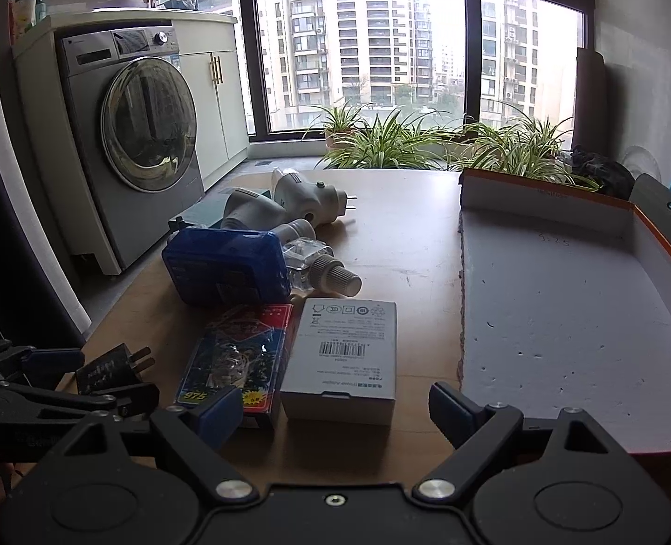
Comparing how far point (248, 57) and point (110, 112) are from the camera, the nearer is point (110, 112).
The camera's distance to the wide shallow tray at pixel (566, 314) comes out to 0.227 m.
Seen from the camera, the white barcode box at pixel (340, 352) lies at a depth of 0.186 m.
In camera coordinates, the blue box at pixel (226, 270) has a depth of 0.226 m.
The colourful card pack at pixel (236, 357) lies at roughly 0.195 m from the camera.
